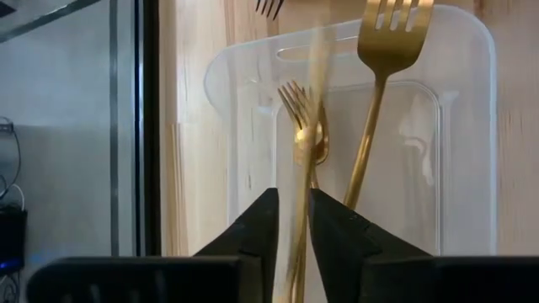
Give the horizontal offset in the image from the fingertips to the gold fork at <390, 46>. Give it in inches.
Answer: Right: 1.7 inches.
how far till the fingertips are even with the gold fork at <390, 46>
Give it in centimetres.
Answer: 3.2 centimetres.
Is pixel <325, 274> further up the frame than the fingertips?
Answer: No.
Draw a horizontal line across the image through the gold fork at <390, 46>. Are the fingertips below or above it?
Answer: Below.
